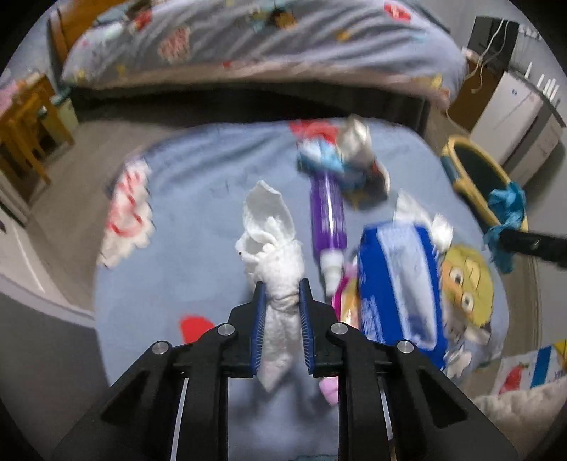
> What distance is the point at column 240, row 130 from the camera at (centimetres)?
Close to 27.9 cm.
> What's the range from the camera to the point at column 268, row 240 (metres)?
0.130 m from the camera.
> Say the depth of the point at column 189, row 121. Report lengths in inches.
Approximately 26.7 in.
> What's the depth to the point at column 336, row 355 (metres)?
0.065 m or so.
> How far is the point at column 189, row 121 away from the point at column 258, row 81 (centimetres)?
It comes to 33.9 cm.
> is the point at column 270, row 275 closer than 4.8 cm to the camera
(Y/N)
N.
